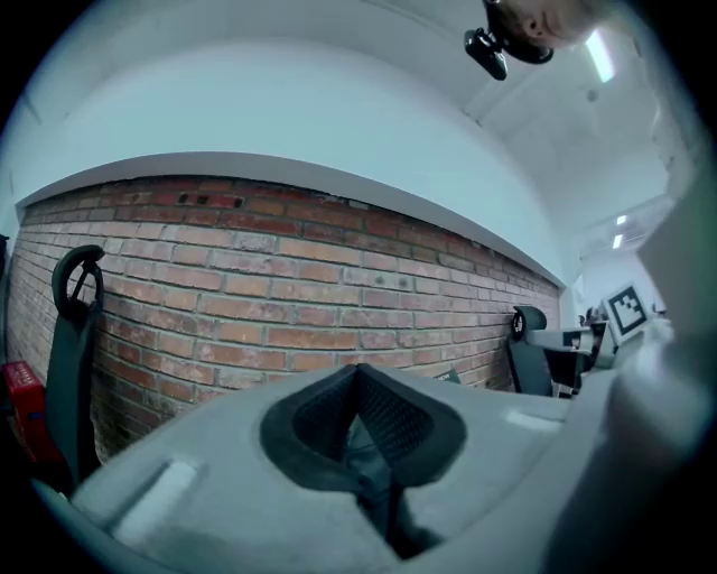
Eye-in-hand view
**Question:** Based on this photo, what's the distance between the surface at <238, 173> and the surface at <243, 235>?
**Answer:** Straight line: 17.5 centimeters.

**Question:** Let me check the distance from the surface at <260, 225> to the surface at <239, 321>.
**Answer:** Approximately 25.5 centimeters.

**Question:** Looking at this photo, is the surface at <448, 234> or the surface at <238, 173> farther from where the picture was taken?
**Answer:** That's the surface at <448, 234>.

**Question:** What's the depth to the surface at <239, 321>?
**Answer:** It's 35.3 centimeters away.

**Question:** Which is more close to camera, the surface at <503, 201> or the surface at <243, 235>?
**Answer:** The surface at <243, 235> sits closer.

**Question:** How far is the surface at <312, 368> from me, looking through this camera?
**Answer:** Approximately 39.0 centimeters.

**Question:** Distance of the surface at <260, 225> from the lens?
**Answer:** Its depth is about 40.9 centimeters.

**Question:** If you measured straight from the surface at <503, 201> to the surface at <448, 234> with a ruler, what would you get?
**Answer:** Somewhere around 42.7 centimeters.

